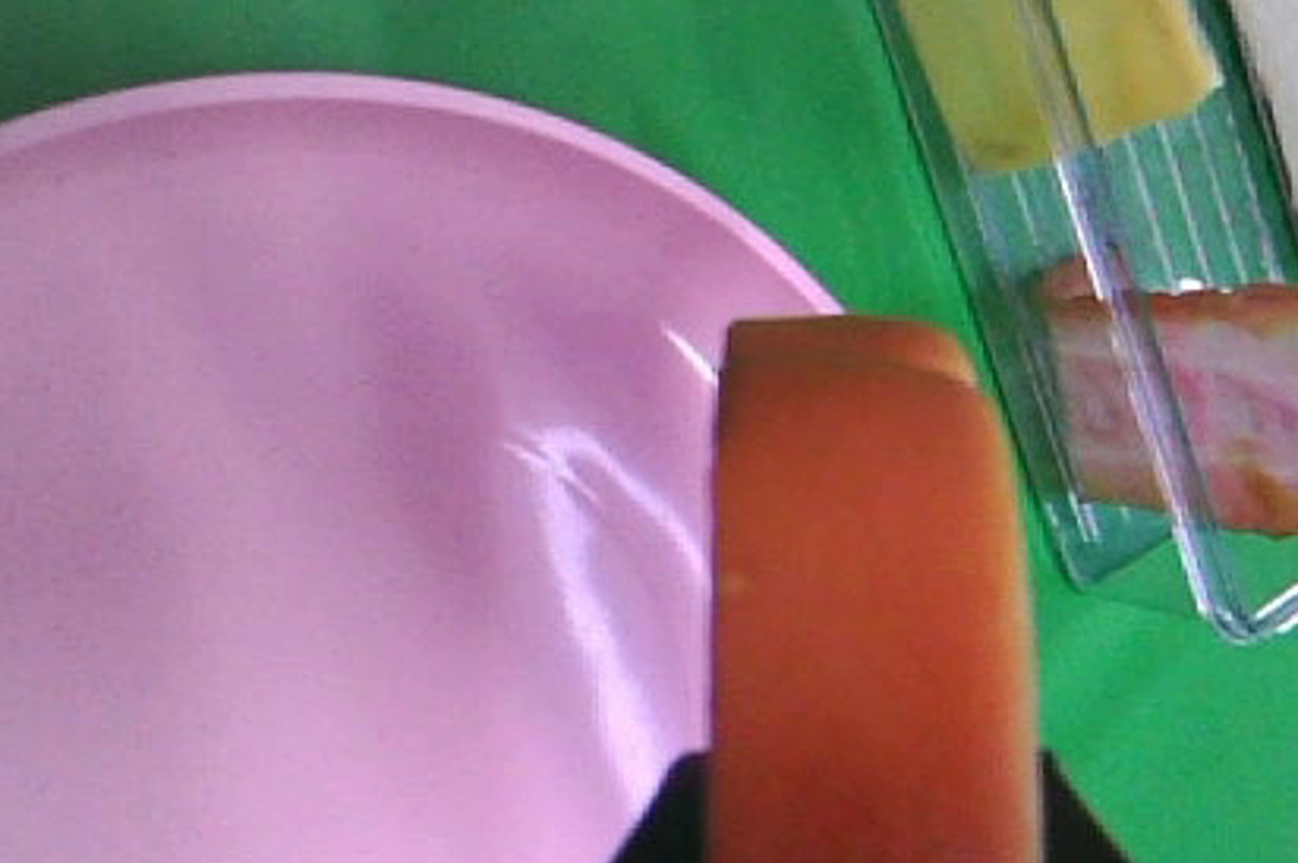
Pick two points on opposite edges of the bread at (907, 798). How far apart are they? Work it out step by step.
Real size ≈ 1.8 cm
Edge pixels: (710, 798), (1034, 798)
Apparent size = 1034 − 710 = 324 px
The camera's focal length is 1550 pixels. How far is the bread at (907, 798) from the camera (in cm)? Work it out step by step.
Distance from the camera = focal length × real size ÷ apparent size = 1550 × 1.8 ÷ 324 = 8.6 cm
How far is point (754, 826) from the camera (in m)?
0.081
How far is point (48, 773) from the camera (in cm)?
21.3
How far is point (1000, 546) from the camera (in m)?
0.087
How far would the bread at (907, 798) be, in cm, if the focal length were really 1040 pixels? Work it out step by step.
Distance from the camera = focal length × real size ÷ apparent size = 1040 × 1.8 ÷ 324 = 5.8 cm
